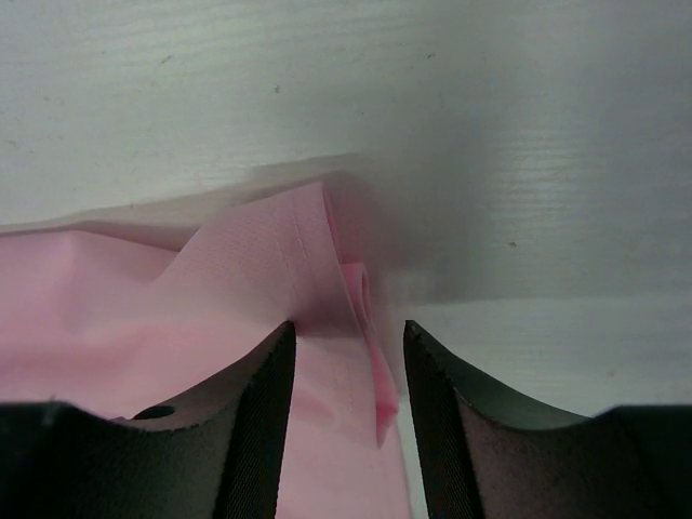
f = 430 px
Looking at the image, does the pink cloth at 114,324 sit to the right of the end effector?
no
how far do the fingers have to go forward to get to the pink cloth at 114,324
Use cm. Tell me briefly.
The pink cloth at 114,324: 1.5 centimetres.
